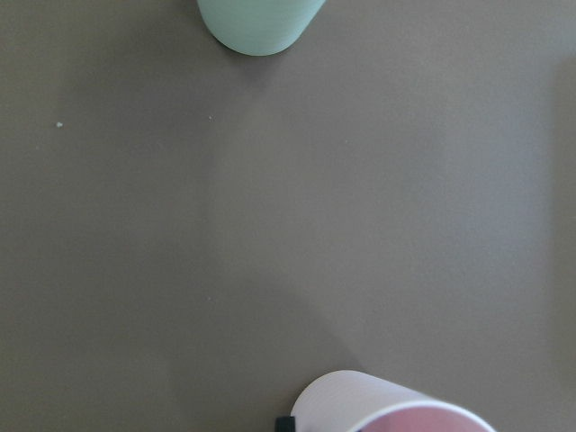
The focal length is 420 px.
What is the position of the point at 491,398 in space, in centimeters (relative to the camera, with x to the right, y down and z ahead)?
(11.2, 9.9, 23.0)

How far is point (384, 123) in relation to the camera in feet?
0.767

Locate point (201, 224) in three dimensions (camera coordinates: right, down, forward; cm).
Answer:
(-4.4, 0.3, 21.0)

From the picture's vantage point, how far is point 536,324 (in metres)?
0.239

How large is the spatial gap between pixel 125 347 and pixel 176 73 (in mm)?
138

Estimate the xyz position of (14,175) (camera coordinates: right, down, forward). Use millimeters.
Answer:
(-128, -20, 196)

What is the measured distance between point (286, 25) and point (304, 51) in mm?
43

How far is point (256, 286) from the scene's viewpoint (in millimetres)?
212

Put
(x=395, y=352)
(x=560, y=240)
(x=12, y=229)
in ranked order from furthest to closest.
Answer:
1. (x=560, y=240)
2. (x=395, y=352)
3. (x=12, y=229)

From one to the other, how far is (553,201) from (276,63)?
0.181m

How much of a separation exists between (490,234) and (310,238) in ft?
0.347

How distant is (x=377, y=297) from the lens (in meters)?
0.223

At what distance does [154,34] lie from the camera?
214mm

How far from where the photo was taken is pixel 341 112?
0.230 metres

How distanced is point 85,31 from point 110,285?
5.00 inches

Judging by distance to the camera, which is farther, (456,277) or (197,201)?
(456,277)

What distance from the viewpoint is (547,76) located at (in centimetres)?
25.8

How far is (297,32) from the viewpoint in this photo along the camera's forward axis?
0.208 meters

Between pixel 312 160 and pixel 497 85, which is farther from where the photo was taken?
pixel 497 85

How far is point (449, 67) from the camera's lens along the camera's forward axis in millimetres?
245

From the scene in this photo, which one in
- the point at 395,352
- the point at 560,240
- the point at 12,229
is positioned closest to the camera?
the point at 12,229

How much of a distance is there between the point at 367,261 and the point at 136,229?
4.70 inches

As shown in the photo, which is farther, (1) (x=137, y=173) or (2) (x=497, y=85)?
(2) (x=497, y=85)
